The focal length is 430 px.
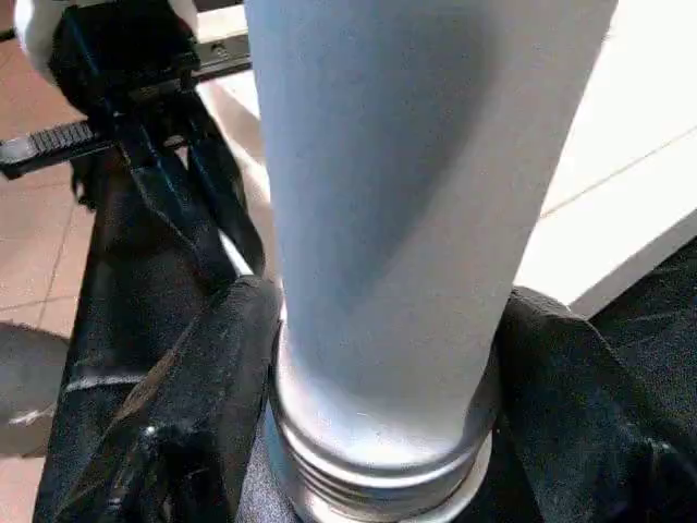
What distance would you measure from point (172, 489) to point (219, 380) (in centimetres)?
1.5

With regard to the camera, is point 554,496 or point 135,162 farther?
point 135,162

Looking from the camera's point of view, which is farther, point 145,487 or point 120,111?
point 120,111

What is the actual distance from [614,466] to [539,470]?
17mm

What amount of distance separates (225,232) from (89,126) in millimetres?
86

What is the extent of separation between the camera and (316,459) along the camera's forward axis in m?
0.080

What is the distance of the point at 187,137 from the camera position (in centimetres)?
18.4

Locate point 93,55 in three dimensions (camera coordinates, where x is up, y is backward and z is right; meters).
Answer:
(0.084, -0.170, -0.100)

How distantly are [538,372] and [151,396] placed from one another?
62 mm

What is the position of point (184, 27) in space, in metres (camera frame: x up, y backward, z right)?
(0.104, -0.186, -0.070)

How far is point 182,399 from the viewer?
0.194ft

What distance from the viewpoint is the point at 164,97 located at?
18.4cm

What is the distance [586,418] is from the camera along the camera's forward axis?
65 mm

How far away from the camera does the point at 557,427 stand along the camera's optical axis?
7.0 cm

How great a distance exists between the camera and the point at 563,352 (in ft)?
0.233

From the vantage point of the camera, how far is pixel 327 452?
80 mm

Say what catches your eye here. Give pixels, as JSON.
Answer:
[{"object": "leg", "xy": [403, 197]}]

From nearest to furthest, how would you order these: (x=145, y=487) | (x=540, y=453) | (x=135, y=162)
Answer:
(x=145, y=487), (x=540, y=453), (x=135, y=162)
